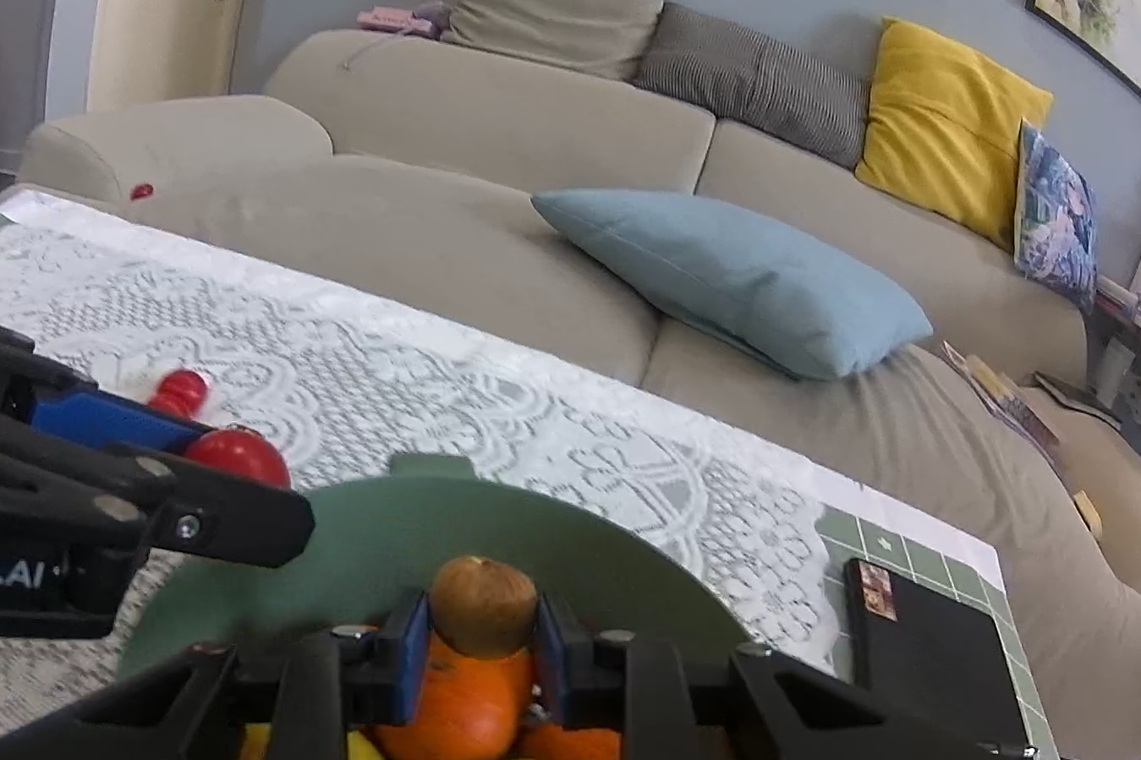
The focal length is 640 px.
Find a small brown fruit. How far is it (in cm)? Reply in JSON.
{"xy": [484, 604], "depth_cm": 13.8}
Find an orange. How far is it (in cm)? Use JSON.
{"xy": [461, 712], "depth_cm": 17.5}
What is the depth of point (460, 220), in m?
0.779
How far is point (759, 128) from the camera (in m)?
1.048
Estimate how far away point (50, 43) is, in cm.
151.7
